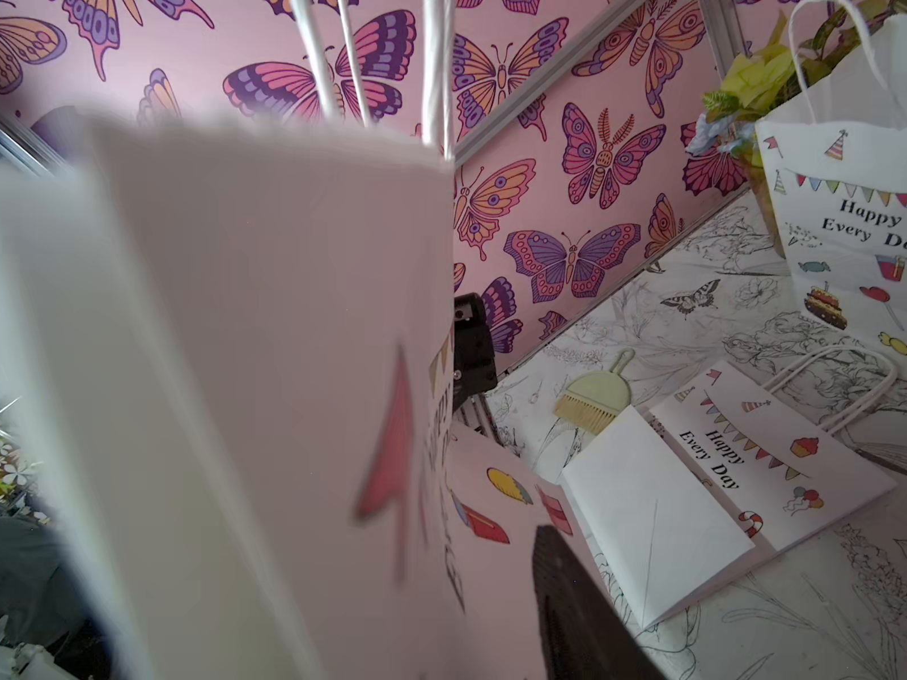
Input: Give the fingertip-relative position of the bag located at [880, 149], gripper frame. A rough figure will do. Tell me briefly.
Output: Estimate: 0.34m to the right, 0.07m up and 0.27m forward.
